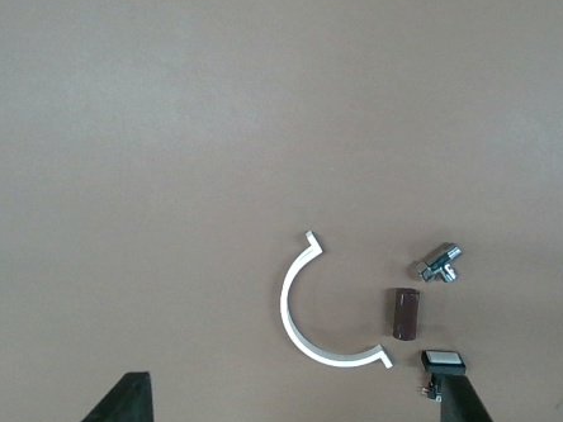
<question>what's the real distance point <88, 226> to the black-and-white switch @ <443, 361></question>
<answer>47.6 centimetres</answer>
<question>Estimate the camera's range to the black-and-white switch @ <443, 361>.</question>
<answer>60.0 centimetres</answer>
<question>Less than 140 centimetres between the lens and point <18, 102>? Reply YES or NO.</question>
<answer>YES</answer>
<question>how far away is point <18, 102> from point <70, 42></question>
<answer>9.6 centimetres</answer>
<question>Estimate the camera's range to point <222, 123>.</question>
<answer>61.0 centimetres</answer>
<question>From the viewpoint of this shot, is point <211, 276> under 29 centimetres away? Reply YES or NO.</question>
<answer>NO</answer>
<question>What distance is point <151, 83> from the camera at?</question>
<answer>61.0 centimetres</answer>
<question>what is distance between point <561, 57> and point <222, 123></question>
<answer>42.7 centimetres</answer>
